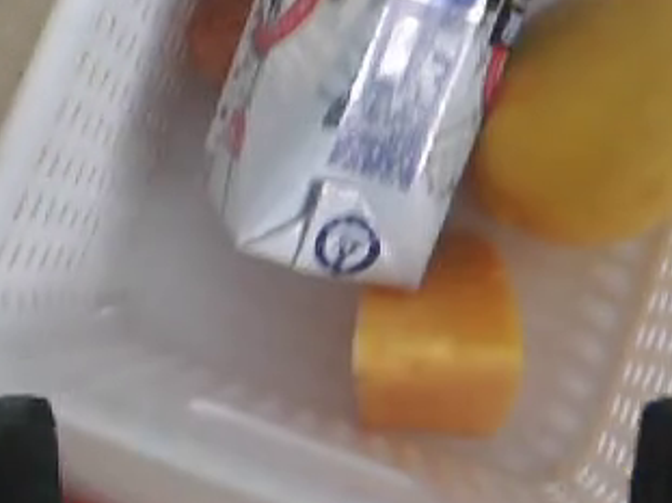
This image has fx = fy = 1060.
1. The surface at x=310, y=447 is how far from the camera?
~21.8 cm.
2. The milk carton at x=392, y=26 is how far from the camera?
~20.5 cm.
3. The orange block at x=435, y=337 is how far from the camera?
~21.5 cm.
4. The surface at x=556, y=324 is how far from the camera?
~26.9 cm.
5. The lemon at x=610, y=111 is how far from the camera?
~22.2 cm.
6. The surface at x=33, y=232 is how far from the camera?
~21.1 cm.
